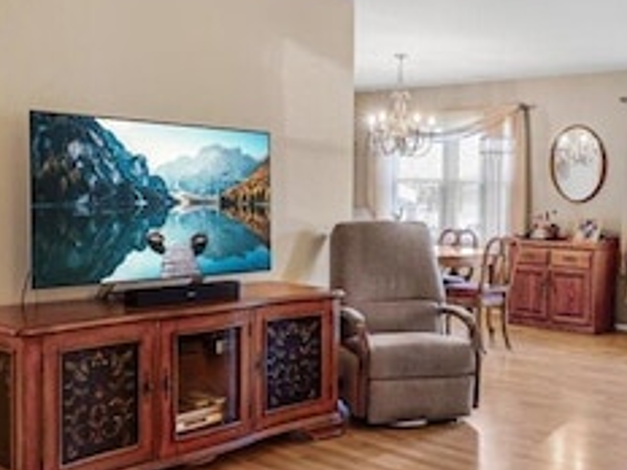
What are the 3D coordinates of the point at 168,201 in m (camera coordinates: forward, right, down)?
(3.81, -0.64, -0.16)

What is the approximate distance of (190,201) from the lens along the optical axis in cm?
390

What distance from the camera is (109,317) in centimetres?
326

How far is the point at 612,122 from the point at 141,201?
516cm

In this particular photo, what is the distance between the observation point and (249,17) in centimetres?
438

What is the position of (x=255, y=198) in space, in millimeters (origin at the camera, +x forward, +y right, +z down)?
(4256, -281, -198)

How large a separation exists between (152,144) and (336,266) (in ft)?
4.67

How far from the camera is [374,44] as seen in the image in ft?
21.3

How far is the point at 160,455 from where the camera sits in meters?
3.41

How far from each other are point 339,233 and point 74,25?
1829mm

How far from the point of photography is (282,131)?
15.0 feet

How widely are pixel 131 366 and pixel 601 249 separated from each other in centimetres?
491

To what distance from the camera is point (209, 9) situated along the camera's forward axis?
4207 mm

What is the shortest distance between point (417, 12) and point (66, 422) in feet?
11.1

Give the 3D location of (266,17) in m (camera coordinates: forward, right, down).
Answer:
(4.46, -0.24, -1.21)

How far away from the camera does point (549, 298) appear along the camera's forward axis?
23.8 ft

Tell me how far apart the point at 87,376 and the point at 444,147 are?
6192 millimetres

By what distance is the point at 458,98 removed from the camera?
8.60 metres
